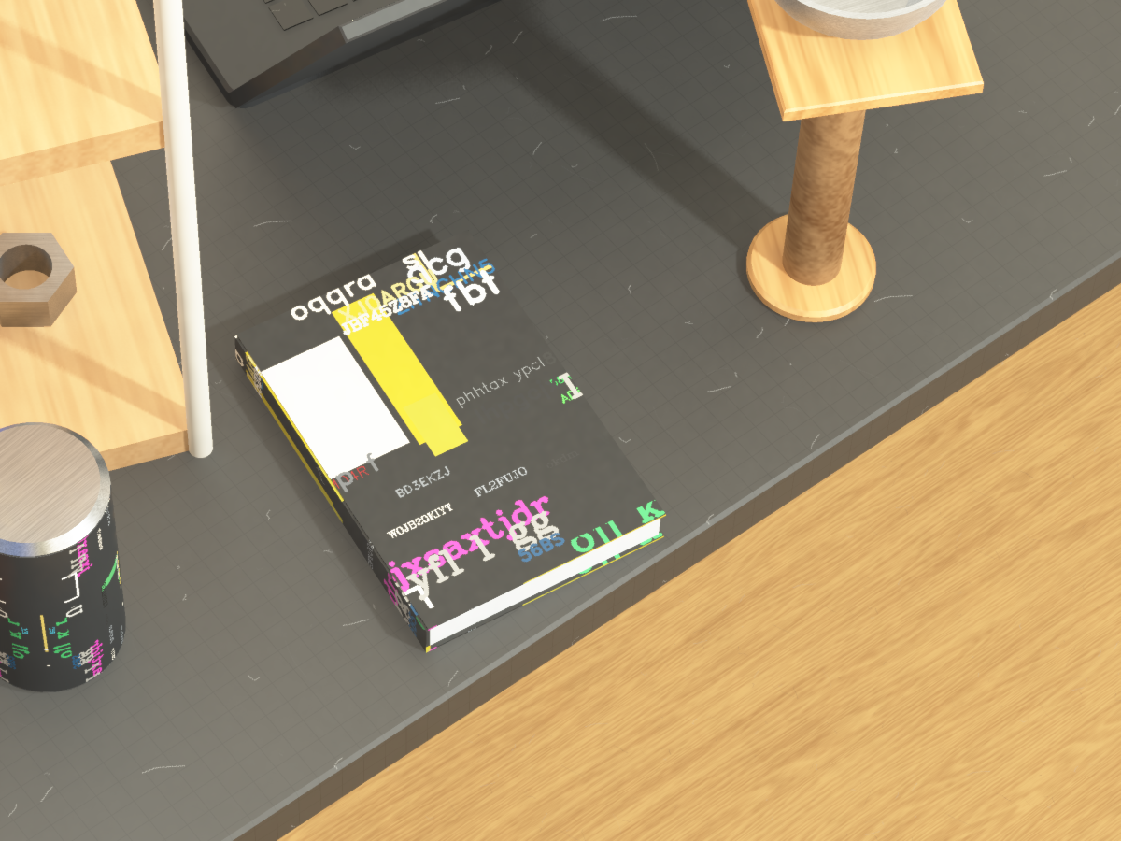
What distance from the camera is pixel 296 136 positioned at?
1954 mm

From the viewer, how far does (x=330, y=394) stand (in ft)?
6.072

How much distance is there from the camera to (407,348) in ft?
6.122

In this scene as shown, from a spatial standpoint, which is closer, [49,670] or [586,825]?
[49,670]

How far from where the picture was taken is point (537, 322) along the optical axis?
1.900m

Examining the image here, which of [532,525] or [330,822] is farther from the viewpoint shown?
[330,822]

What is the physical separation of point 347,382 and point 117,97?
0.799ft

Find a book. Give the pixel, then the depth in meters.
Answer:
(448, 439), 1.840 meters

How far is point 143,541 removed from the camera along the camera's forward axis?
5.997ft

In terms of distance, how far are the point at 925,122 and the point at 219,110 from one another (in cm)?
33.9

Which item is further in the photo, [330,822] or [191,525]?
[330,822]

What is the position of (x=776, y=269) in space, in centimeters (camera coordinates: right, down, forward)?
(10.1, -7.0, 191.1)

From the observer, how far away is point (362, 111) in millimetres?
1963

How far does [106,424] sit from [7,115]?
0.753 ft

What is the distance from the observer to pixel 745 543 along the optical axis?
287.7cm

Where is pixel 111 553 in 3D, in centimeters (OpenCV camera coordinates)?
(-18.9, 5.6, 172.9)

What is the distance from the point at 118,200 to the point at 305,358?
126 mm

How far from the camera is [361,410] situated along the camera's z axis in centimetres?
184.7
